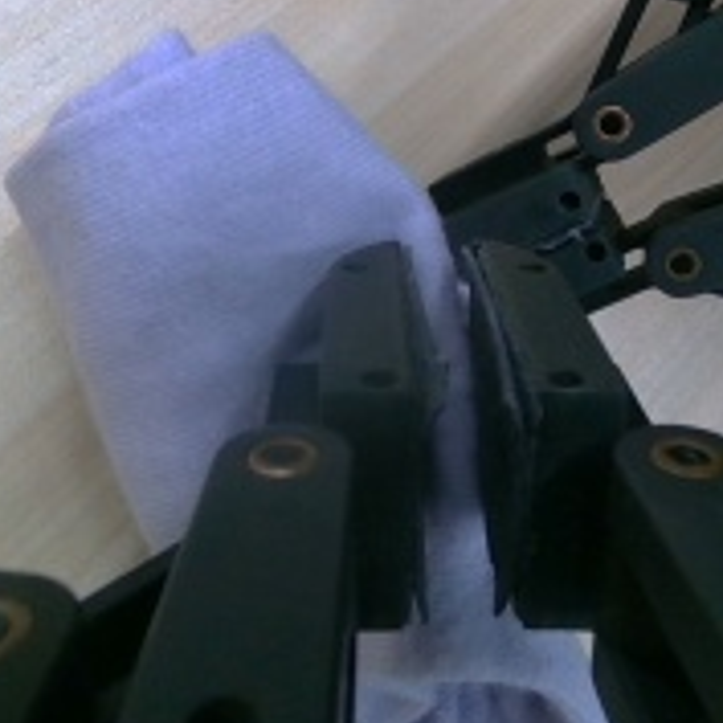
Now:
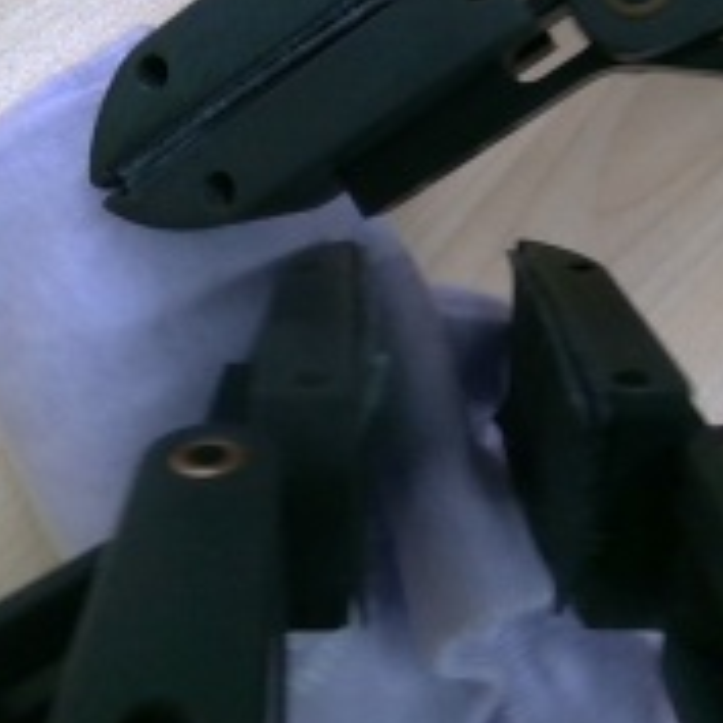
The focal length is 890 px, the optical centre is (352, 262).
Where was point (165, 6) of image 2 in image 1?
[196, 15]
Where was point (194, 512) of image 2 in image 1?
on the gripper
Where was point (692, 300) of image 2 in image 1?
hidden
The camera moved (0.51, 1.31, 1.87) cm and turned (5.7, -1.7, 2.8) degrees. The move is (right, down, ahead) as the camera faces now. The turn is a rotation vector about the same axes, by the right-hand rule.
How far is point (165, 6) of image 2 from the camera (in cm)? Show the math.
Match in image 1: (196, 15)
Lens distortion: small
Corrected for the turn = (196, 15) rotated by (-5.7, 1.7, -2.8) degrees = (217, 116)
Parallax in y = 116 - 6 = 110 px
Pixels from centre = 116 - 262 = -146 px
Depth = (focal length * move down - pixels from centre * move ahead) / parallax = (890 * 1.31 - (-146) * 1.87) / 110 = (1165.9 - (-273.02)) / 110 = 1438.92 / 110 = 13.1 cm
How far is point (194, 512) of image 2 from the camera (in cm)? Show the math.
Match in image 1: it moves with the camera, so can't triangulate
Estimated depth: about 5.6 cm
